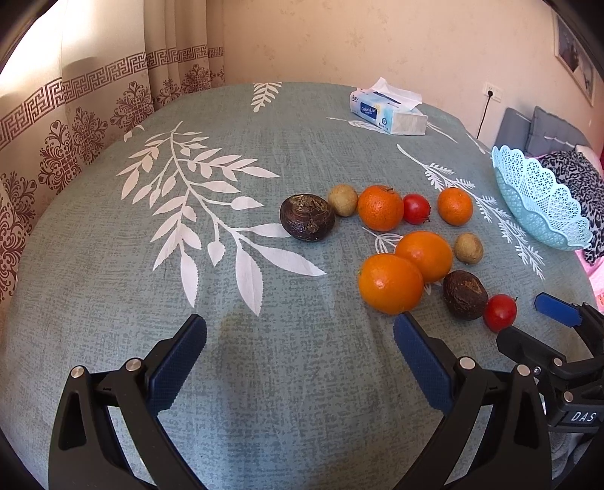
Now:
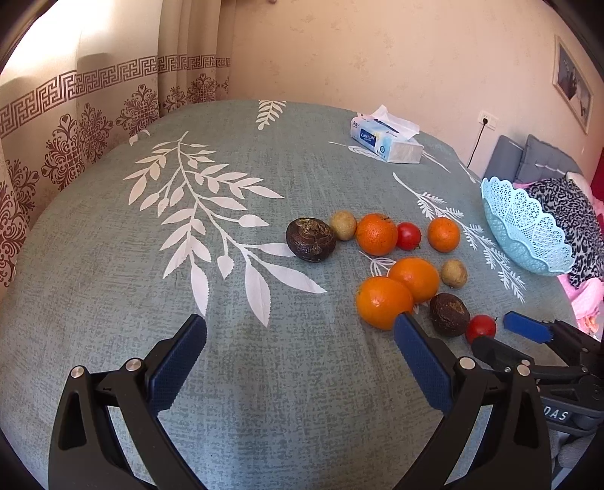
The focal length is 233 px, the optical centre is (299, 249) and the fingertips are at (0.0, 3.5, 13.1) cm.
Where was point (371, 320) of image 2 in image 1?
[376, 305]
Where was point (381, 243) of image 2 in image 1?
[385, 216]
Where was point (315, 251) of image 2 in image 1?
[311, 230]
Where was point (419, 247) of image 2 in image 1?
[428, 221]
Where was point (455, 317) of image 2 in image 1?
[471, 298]
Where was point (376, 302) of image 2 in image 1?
[379, 283]
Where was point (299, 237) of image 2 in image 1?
[292, 215]
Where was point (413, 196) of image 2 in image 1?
[420, 167]
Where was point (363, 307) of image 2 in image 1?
[366, 289]
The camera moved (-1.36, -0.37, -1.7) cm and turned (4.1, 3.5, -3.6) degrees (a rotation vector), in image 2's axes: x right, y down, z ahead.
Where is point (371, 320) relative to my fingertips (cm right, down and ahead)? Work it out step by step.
Match in image 1: (376, 305)
Lens distortion: too large to triangulate
Depth by eye: about 14.0 cm
Right of the camera: about 4.7 cm
Down from the camera: about 4.6 cm
From the fingertips = (right, down, depth) - fingertips = (4.7, 4.6, 14.0) - (0.0, 3.5, 13.1) = (4.7, 1.1, 0.9) cm
Between the fingers? maybe
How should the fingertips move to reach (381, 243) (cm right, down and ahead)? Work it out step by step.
Match in image 1: (385, 216)
Lens distortion: small
With the camera's turn undone = (385, 216) rotated by (-4.1, -3.5, 3.6) degrees = (370, 238)
Shift in x = 370 - 381 = -11 px
Pixels from centre = 370 - 299 = 71 px
Depth = (focal length * move right - pixels from centre * move ahead) / shift = (233 * (-1.36) - 71 * (-1.7)) / (-11) = (-316.88 - (-120.7)) / (-11) = -196.18 / (-11) = 17.8 cm
Right of the camera: about 6.6 cm
Down from the camera: about -0.5 cm
From the fingertips = (right, down, depth) - fingertips = (6.6, -0.5, 17.8) - (0.0, 3.5, 13.1) = (6.6, -4.0, 4.7) cm
Between the fingers? no
